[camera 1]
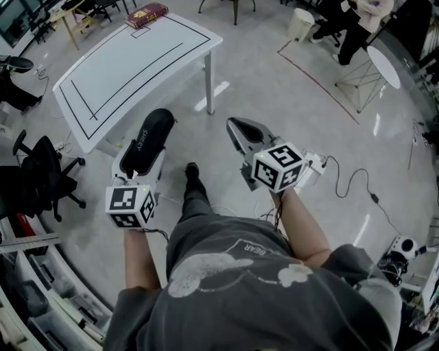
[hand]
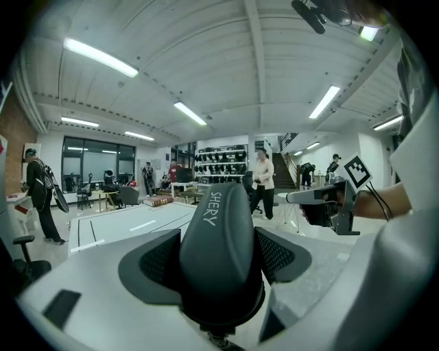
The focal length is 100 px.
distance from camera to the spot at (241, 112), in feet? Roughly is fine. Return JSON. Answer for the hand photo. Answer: {"answer_ft": 9}
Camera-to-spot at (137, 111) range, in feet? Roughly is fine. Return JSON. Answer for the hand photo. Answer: {"answer_ft": 8}
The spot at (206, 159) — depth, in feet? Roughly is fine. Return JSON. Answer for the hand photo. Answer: {"answer_ft": 13}
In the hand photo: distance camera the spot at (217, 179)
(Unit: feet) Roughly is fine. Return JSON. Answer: {"answer_ft": 12}
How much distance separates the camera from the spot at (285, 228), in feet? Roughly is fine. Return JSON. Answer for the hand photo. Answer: {"answer_ft": 6}
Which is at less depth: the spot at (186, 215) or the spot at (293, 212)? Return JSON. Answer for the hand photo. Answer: {"answer": "spot at (186, 215)"}
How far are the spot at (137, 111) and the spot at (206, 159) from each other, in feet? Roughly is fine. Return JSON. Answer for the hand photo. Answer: {"answer_ft": 9}
